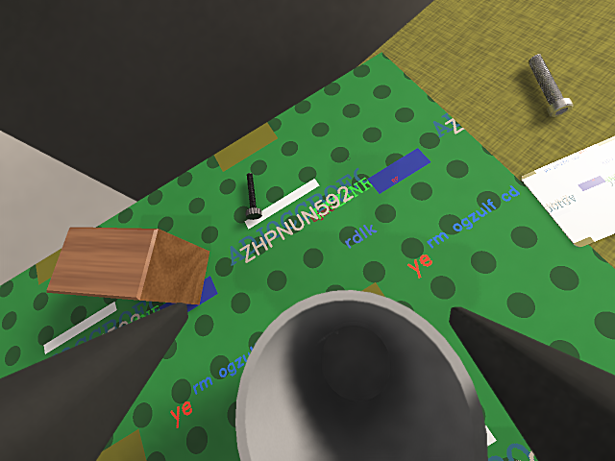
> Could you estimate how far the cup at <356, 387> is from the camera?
It's 153 mm away.
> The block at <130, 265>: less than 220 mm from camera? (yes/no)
Yes.
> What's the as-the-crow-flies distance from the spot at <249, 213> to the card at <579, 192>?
roughly 217 mm
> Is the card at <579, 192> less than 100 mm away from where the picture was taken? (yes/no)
No.
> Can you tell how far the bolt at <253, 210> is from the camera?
193 mm or so.
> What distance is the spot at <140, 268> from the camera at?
Approximately 142 mm.
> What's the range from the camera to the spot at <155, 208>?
The spot at <155, 208> sits about 224 mm away.
